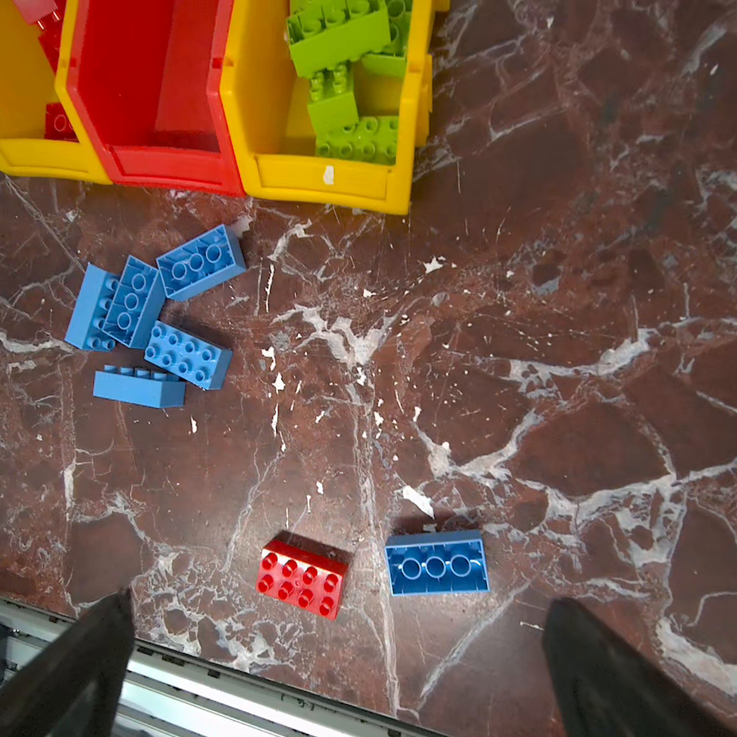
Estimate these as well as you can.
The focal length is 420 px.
Does the blue brick near (204, 262) have a width larger than 0.02 metres?
Answer: yes
So if the yellow bin near (262, 89) were to go to where the blue lego near (436, 563) is, what's that move in the camera's left/right, up/down and forward/back?
Answer: right: 0.117 metres / down: 0.299 metres / forward: 0.002 metres
Going by the image alone, is the blue brick near (204, 262) on the right or the left of the blue lego near (436, 563)?
Answer: left
Judging by the image, which way, down or up, should the blue lego near (436, 563) go to reach the blue brick near (204, 262)?
Answer: up
